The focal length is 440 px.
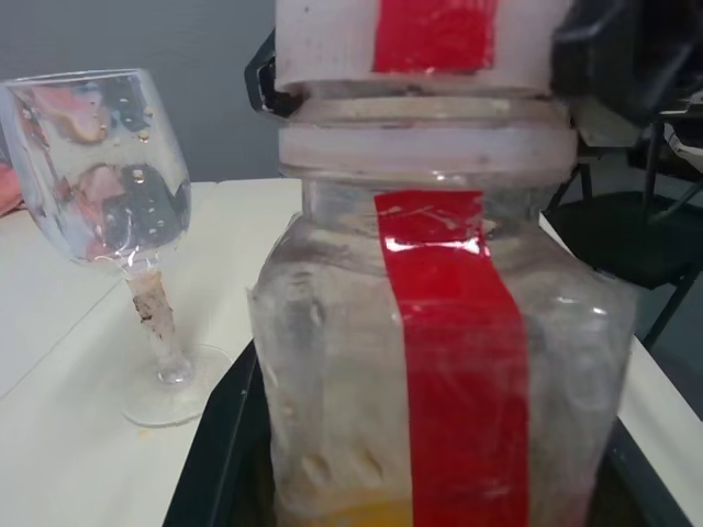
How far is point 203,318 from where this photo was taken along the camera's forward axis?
0.331 meters

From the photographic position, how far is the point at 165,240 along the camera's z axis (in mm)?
210

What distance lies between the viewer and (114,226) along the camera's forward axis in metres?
0.196

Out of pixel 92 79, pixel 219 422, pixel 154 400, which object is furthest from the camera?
pixel 154 400

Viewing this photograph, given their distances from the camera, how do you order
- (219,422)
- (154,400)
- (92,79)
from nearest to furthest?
(219,422) → (92,79) → (154,400)

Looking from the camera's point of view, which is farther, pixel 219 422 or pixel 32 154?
pixel 32 154

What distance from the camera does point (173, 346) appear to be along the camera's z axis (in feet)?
0.826

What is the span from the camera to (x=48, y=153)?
0.576ft

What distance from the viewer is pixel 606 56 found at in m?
0.079

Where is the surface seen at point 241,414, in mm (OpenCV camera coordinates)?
(-16, 22, 63)

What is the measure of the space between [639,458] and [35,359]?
354mm

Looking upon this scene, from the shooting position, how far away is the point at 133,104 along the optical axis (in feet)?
0.597

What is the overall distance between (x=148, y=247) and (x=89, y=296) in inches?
8.10

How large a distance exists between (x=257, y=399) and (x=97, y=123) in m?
0.164

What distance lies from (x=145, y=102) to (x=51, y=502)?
19.3cm

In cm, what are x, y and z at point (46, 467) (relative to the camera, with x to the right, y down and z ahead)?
(-15.7, 10.4, 22.2)

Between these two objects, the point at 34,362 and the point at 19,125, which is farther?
the point at 34,362

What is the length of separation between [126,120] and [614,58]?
17.8 centimetres

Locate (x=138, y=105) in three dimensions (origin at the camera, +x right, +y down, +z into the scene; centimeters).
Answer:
(-9.1, -6.9, 18.4)

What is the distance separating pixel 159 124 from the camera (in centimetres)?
19.4

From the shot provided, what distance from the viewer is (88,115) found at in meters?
0.175

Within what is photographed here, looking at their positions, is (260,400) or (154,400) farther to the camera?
(154,400)

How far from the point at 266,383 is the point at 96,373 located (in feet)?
0.904
